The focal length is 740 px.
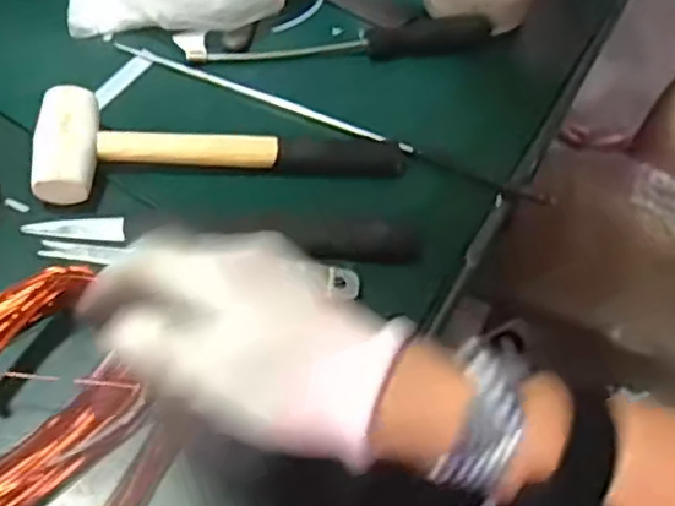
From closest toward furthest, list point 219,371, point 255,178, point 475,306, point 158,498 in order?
point 219,371 < point 158,498 < point 255,178 < point 475,306

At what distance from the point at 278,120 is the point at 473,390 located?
29.9cm

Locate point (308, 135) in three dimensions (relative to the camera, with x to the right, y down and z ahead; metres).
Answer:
(-0.022, -0.088, 0.550)

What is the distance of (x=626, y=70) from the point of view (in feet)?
5.656

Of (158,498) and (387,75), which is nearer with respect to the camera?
(158,498)

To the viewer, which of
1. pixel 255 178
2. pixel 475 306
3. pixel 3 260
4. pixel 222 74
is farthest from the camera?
pixel 475 306

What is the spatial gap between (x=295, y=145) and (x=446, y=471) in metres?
0.276

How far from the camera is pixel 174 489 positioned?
413 mm

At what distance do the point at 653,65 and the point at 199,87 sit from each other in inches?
54.29

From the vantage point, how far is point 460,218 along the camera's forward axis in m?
0.548

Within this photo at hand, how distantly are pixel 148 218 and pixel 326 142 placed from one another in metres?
0.141

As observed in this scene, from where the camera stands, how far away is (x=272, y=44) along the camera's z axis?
25.01 inches

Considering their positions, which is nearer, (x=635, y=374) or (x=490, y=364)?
(x=490, y=364)

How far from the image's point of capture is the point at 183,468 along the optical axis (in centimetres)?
41.6

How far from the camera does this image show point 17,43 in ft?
1.963

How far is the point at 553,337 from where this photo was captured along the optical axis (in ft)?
4.018

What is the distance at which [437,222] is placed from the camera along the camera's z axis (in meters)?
0.542

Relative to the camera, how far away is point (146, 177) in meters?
0.527

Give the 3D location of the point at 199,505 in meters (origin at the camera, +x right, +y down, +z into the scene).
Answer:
(-0.076, 0.134, 0.411)

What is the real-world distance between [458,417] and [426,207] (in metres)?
0.239

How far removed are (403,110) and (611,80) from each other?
1.243 metres

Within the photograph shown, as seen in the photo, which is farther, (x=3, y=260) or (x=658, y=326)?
(x=658, y=326)

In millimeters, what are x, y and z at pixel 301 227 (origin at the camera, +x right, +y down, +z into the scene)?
(-25, -18, 509)
